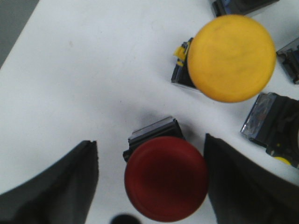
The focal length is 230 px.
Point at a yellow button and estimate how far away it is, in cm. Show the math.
Location: (231, 58)
Endpoints: (209, 97), (243, 16)
Apparent span = √((243 − 209)² + (97 − 16)²) = 88 px
Physical span ≈ 3.8 cm
Depth = focal length × physical span / apparent span = 230 × 3.8 / 88 = 9.9 cm
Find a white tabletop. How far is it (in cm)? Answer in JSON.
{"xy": [93, 84], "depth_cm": 17.7}
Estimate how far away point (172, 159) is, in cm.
10.3
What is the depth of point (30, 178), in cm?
18.0
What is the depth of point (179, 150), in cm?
10.3
